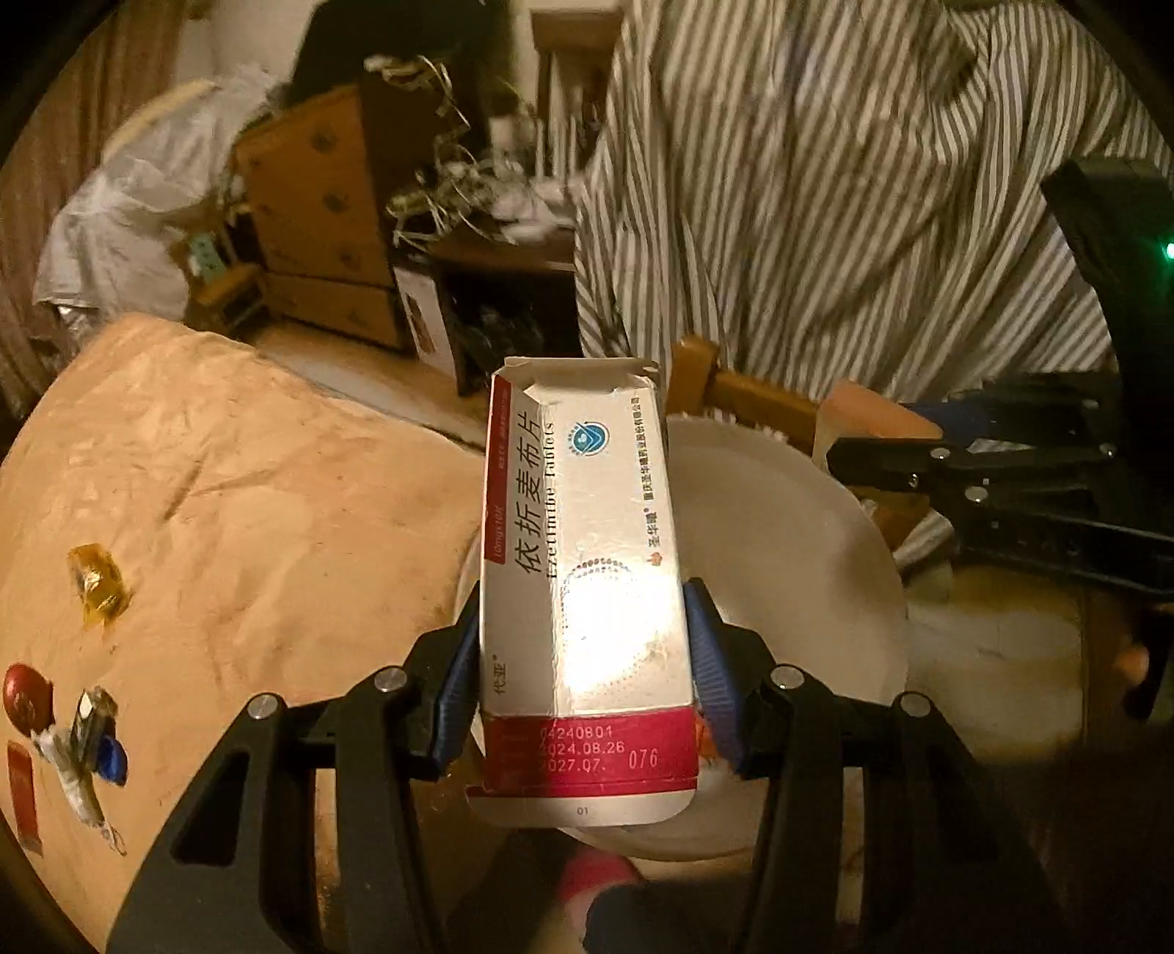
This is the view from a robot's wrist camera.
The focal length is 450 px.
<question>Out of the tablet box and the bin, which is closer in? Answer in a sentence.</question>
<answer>The tablet box is in front.</answer>
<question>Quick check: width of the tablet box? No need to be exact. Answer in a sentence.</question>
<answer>I'd put it at 51 mm.</answer>
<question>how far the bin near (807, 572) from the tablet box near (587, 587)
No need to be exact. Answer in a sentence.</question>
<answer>It's about 227 mm.</answer>
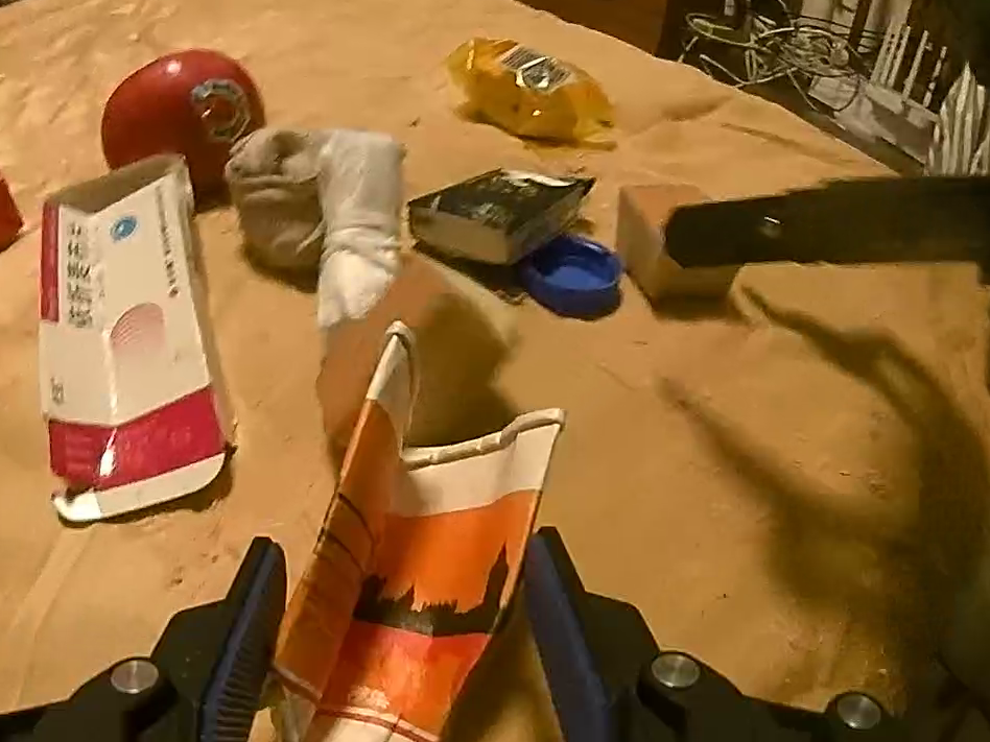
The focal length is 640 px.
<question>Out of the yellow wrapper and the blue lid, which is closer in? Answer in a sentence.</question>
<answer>The blue lid is in front.</answer>
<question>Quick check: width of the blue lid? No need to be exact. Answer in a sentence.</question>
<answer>I'd put it at 40 mm.</answer>
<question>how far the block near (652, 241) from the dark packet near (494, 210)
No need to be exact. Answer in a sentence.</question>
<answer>It's about 61 mm.</answer>
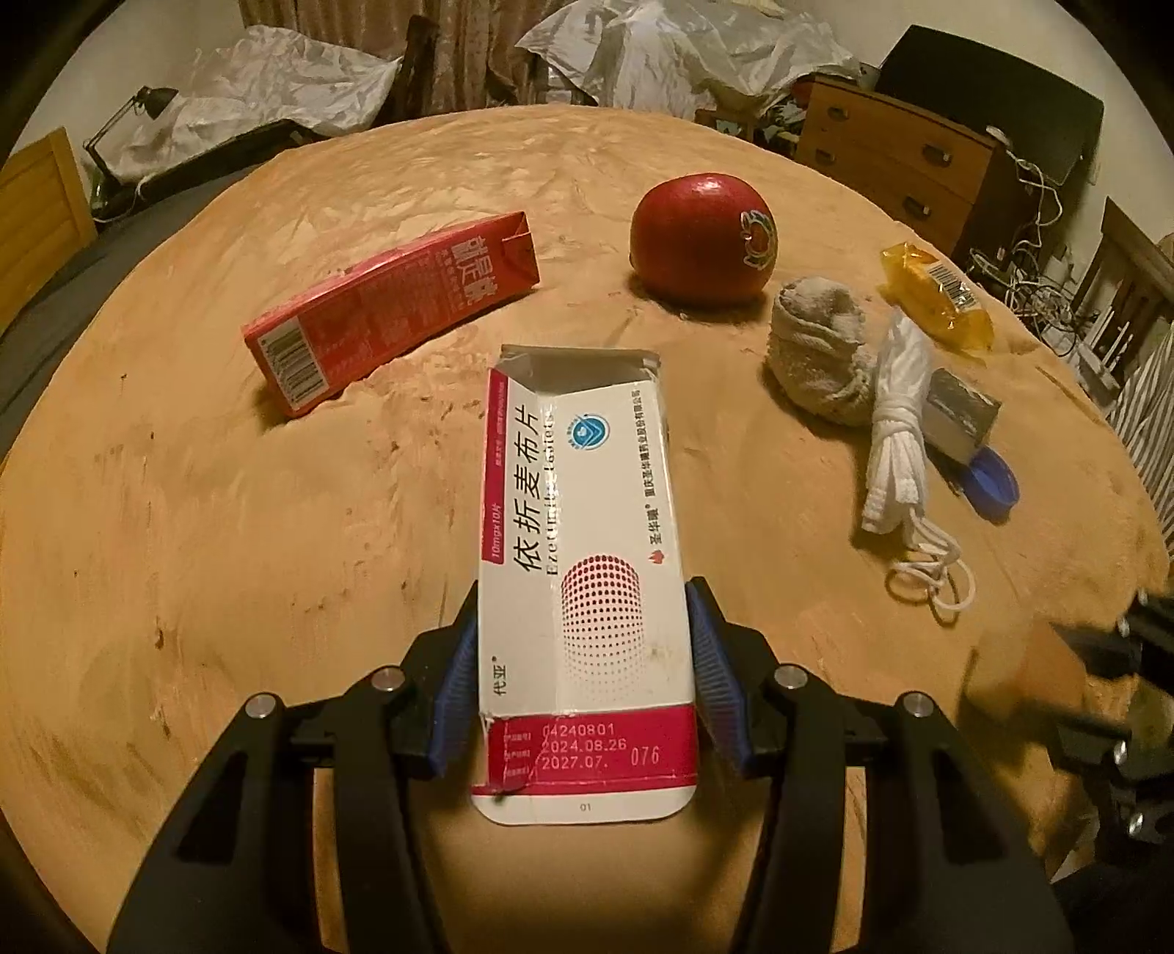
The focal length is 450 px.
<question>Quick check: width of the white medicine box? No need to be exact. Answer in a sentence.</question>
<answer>I'd put it at 51 mm.</answer>
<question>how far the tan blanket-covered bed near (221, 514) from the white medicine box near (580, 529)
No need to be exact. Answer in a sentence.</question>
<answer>It's about 127 mm.</answer>
